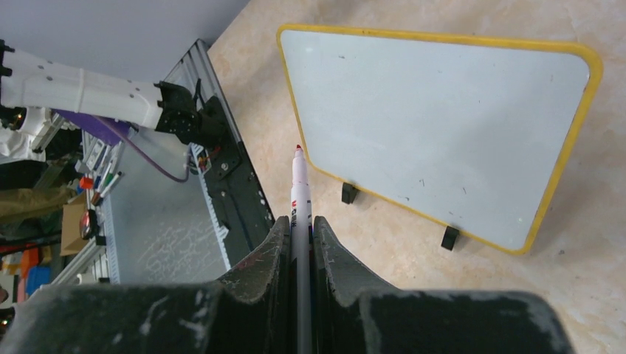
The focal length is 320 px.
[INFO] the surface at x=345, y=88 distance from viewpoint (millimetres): 341
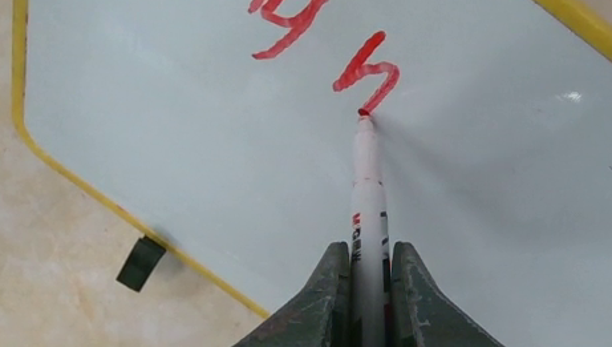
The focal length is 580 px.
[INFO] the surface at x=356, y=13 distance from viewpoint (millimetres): 163
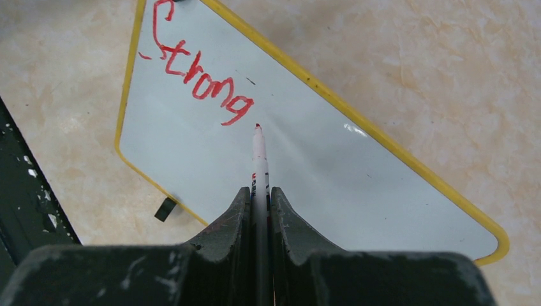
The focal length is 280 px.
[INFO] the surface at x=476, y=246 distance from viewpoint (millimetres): 192
